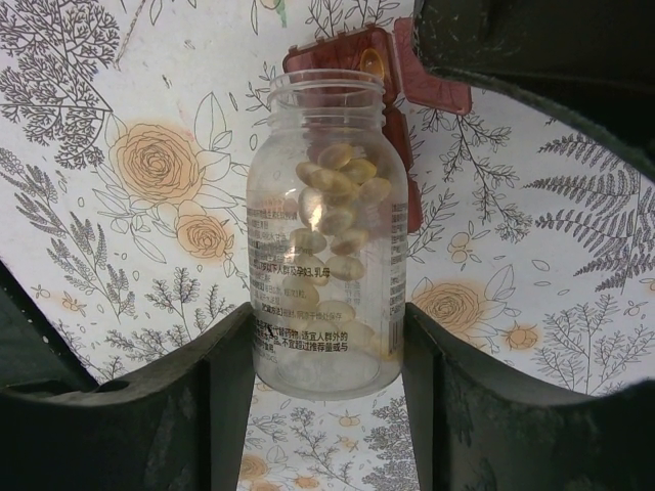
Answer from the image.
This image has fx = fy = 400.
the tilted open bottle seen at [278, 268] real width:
47 millimetres
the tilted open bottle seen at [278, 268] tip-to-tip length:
93 millimetres
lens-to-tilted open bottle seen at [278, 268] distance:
112 millimetres
